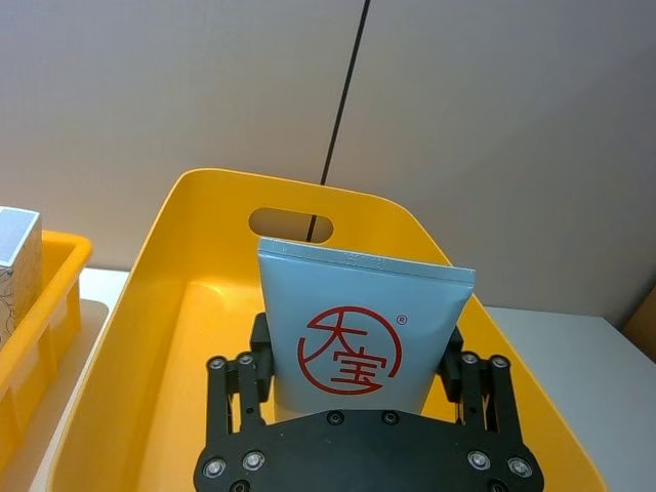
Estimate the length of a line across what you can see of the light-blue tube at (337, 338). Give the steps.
Real span ≈ 6.4 cm
Edge pixels: (270, 328), (442, 354)
Span in the image = √((442 − 270)² + (354 − 328)²) = 174 px
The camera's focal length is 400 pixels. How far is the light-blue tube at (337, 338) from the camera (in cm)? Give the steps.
Depth = focal length × real span ÷ span in the image = 400 × 6.4 ÷ 174 = 14.7 cm
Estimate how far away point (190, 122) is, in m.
0.326
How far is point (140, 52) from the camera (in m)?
0.295
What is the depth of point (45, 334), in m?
0.238
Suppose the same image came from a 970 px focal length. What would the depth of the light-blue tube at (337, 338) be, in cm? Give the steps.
Depth = focal length × real span ÷ span in the image = 970 × 6.4 ÷ 174 = 35.7 cm
